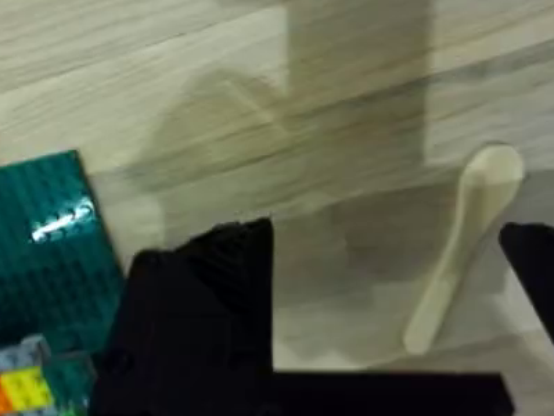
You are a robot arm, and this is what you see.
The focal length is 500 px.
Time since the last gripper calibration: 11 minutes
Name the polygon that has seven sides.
A heptagon
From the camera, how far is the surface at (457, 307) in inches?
9.8
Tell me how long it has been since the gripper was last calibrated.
The gripper was last calibrated 11 minutes ago.
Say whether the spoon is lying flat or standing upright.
Lying flat
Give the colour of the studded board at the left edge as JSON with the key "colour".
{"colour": "dark green"}
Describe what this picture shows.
A wooden spoon and a green studded board with some colourful bricks are on a light wood-grain surface, with black gripper parts in the foreground.
